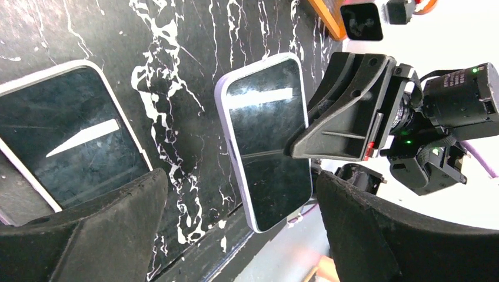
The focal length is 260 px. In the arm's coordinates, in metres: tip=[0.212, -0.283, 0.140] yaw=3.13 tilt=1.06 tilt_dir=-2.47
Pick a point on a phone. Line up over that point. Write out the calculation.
Phone: pixel (259, 91)
Where the gripper would land: (132, 142)
Error right in the picture ≈ 0.045 m
Error up in the picture ≈ 0.044 m
Picture right, in the arm's axes = (cos(yaw), sin(yaw)) = (cos(3.13), sin(3.13)) = (-1.000, 0.012)
Picture up, in the arm's axes = (-sin(yaw), cos(yaw)) = (-0.012, -1.000)
Move = error right × picture right + error up × picture up = 0.045 × (-1.000, 0.012) + 0.044 × (-0.012, -1.000) = (-0.046, -0.043) m
Target = tip + move = (0.212, -0.283) + (-0.046, -0.043) = (0.166, -0.326) m
Length of the move = √((-0.046)² + (-0.043)²) = 0.063 m
Lined up before the move (within 0.02 m)? 0.063 ≥ 0.02, so no
